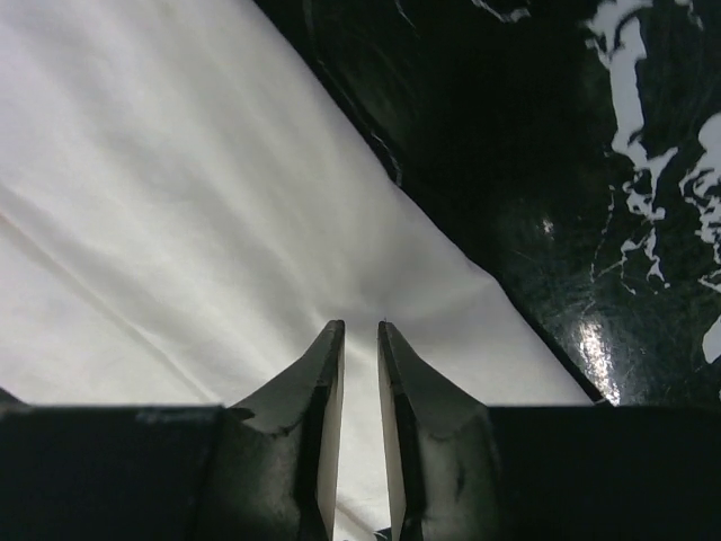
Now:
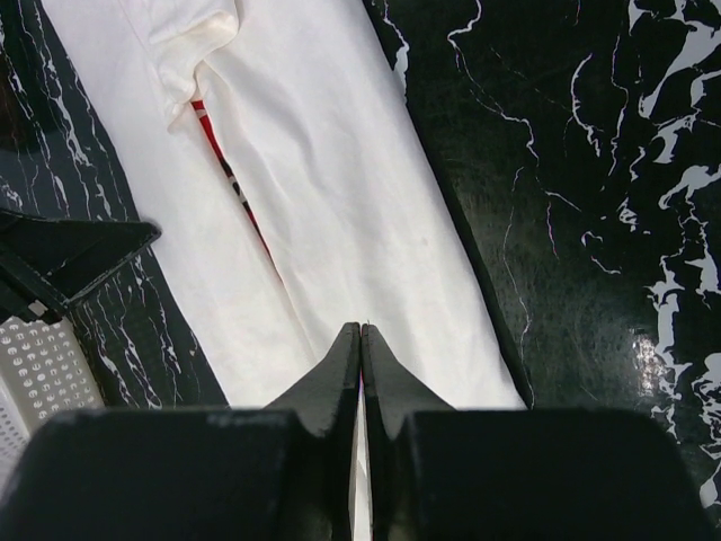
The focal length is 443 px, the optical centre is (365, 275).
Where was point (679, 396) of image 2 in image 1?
[662, 212]
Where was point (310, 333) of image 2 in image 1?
[92, 303]
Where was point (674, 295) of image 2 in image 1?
[634, 24]
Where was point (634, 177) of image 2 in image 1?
out of view
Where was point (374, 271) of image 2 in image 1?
[126, 167]
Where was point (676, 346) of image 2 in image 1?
[648, 126]
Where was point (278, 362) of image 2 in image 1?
[81, 357]
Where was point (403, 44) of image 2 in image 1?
out of view
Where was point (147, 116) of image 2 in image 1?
out of view
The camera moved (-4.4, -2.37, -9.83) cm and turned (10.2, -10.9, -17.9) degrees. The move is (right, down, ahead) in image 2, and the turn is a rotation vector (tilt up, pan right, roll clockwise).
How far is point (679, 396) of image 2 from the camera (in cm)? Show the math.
Match in image 1: (662, 212)
Lens distortion: small
With the camera's turn undone = (662, 212) rotated by (-10.2, 10.9, 17.9) degrees = (800, 412)
Parallax in x = 800 - 679 = 121 px
Pixels from centre = 800 - 365 = 435 px
Depth = (focal length * move right - pixels from centre * move ahead) / parallax = (443 * (-4.4) - 435 * (-9.83)) / 121 = (-1949.2 - (-4276.05)) / 121 = 2326.85 / 121 = 19.2 cm
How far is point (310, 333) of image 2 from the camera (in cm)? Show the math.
Match in image 1: (92, 303)
Lens distortion: small
With the camera's turn undone = (92, 303) rotated by (-10.2, 10.9, 17.9) degrees = (187, 309)
Parallax in x = 187 - 310 = -123 px
Pixels from centre = 187 - 365 = -178 px
Depth = (focal length * move right - pixels from centre * move ahead) / parallax = (443 * (-4.4) - (-178) * (-9.83)) / (-123) = (-1949.2 - 1749.74) / (-123) = -3698.94 / (-123) = 30.1 cm
